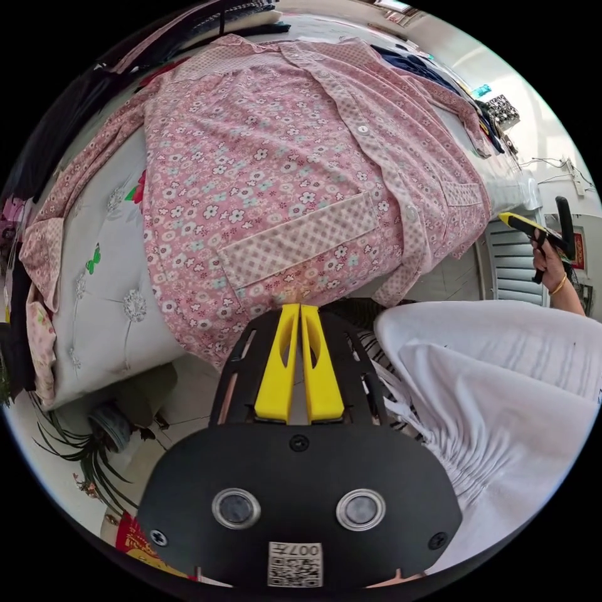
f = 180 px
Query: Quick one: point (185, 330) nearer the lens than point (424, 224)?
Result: Yes
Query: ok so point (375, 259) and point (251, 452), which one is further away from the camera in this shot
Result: Looks like point (375, 259).
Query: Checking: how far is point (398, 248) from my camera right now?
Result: Maybe 19.3 centimetres.
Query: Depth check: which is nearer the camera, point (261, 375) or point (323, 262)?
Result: The closer one is point (261, 375).
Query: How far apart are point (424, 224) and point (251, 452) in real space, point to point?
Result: I get 27.4 centimetres.
